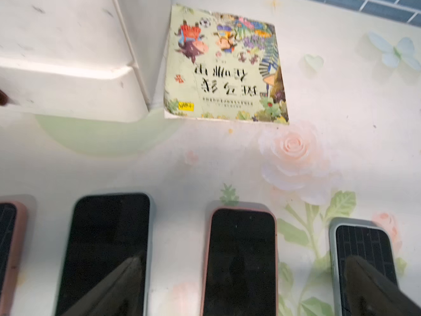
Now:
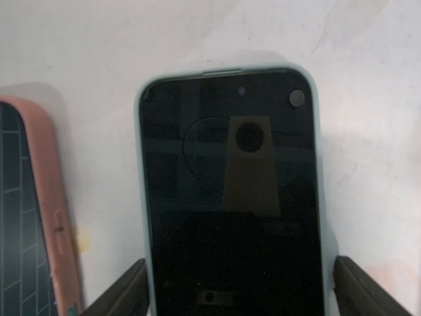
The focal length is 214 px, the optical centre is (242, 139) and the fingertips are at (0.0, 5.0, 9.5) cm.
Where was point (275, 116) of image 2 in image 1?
[135, 212]
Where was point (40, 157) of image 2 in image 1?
[18, 229]
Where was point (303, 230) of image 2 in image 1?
[141, 262]
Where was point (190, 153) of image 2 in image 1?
[95, 228]
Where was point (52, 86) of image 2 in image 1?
[34, 196]
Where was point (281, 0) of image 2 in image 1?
[148, 166]
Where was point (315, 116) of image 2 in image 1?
[150, 212]
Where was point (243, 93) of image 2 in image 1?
[122, 202]
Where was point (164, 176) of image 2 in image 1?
[80, 239]
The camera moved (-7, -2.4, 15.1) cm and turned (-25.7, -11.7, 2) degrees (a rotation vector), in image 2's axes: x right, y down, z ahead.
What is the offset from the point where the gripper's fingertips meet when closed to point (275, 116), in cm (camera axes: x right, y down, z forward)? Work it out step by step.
Same point in image 1: (135, 212)
Lens distortion: small
With the camera's turn undone = (135, 212) rotated by (25.7, 11.7, -2) degrees = (190, 114)
Parallax in x = 190 − 275 = -85 px
Pixels from centre = 190 − 242 = -52 px
Depth = (focal length × move right − pixels from centre × move ahead) / parallax = (214 × (-7) − (-52) × 15.1) / (-85) = (-1498 − (-785.2)) / (-85) = -712.8 / (-85) = 8.4 cm
Right of the camera = (x − centre x) × depth / focal length = (275 − 242) × 8.4 / 214 = 1.3 cm
Down from the camera = (y − centre y) × depth / focal length = (116 − 139) × 8.4 / 214 = -0.9 cm
From the fingertips = (right, down, depth) − fingertips = (1.3, -0.9, 8.4) − (0.0, 5.0, 9.5) = (1.3, -5.9, -1.1) cm
Between the fingers? no
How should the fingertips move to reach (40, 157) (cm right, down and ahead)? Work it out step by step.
Same point in image 1: (18, 229)
Lens distortion: small, but non-square pixels can throw off triangulation
Depth ≈ 8.8 cm
Right of the camera = (x − centre x) × depth / focal length = (40 − 242) × 8.8 / 214 = -8.3 cm
Down from the camera = (y − centre y) × depth / focal length = (157 − 139) × 8.8 / 214 = 0.7 cm
From the fingertips = (right, down, depth) − fingertips = (-8.3, 0.7, 8.8) − (0.0, 5.0, 9.5) = (-8.3, -4.3, -0.7) cm
Between the fingers? no
